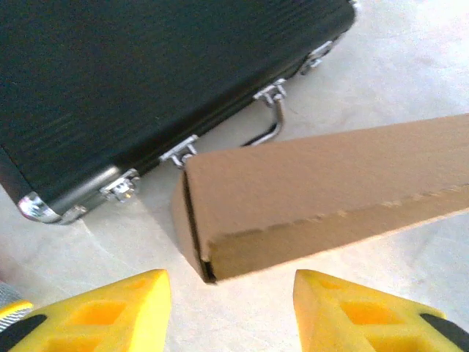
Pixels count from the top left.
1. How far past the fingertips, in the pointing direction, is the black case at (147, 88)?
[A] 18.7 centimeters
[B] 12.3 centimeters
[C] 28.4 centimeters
[B] 12.3 centimeters
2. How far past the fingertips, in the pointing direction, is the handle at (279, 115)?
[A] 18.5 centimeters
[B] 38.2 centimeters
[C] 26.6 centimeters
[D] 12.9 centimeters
[A] 18.5 centimeters
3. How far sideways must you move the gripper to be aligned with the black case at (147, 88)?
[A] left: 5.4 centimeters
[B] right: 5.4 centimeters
[A] left: 5.4 centimeters
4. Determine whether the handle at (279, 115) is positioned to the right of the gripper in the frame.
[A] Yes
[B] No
[A] Yes
